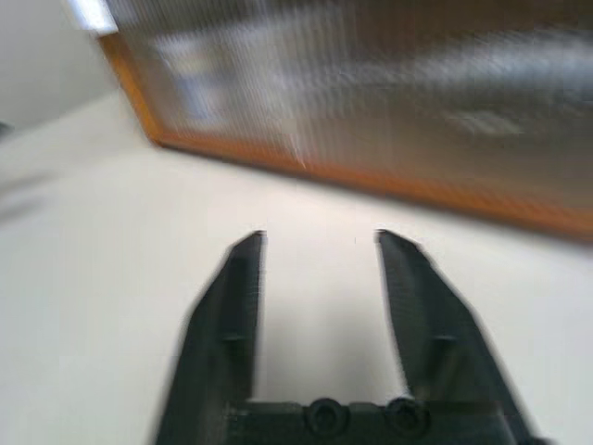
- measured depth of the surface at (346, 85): 23.4 centimetres.
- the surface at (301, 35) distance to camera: 22.9 centimetres.
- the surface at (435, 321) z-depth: 7.2 centimetres.
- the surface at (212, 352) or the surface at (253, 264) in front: The surface at (212, 352).
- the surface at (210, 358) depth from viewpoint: 6.6 centimetres.
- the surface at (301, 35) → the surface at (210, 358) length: 21.7 centimetres.
